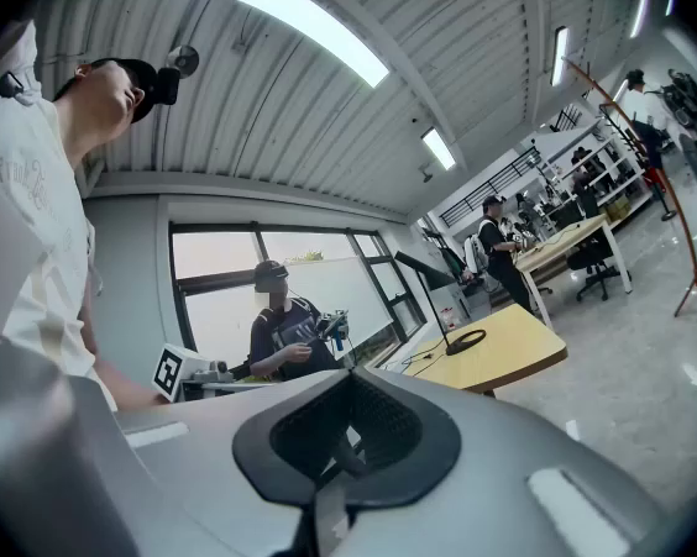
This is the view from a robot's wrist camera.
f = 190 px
**Question:** What's the depth of the point at (240, 150) in this frame (m)? Use a full sentence.
**Answer:** By my estimate, the point at (240, 150) is 1.45 m from the camera.

**Question:** What's the depth of the point at (402, 300) in this frame (m)? Use a full sentence.
**Answer:** By my estimate, the point at (402, 300) is 3.33 m from the camera.

**Question:** What's the depth of the point at (366, 114) in this frame (m)? Use a full sentence.
**Answer:** By my estimate, the point at (366, 114) is 1.64 m from the camera.

**Question:** What's the depth of the point at (377, 168) in this frame (m)? Use a full sentence.
**Answer:** By my estimate, the point at (377, 168) is 2.58 m from the camera.

**Question:** What's the depth of the point at (436, 256) in this frame (m)? Use a full sentence.
**Answer:** By my estimate, the point at (436, 256) is 3.50 m from the camera.

**Question:** What's the depth of the point at (316, 171) in this frame (m)? Use a full sentence.
**Answer:** By my estimate, the point at (316, 171) is 2.17 m from the camera.

**Question:** Depth of the point at (218, 376) from the viewer (m)? Use a full sentence.
**Answer:** In this image, the depth of the point at (218, 376) is roughly 0.22 m.

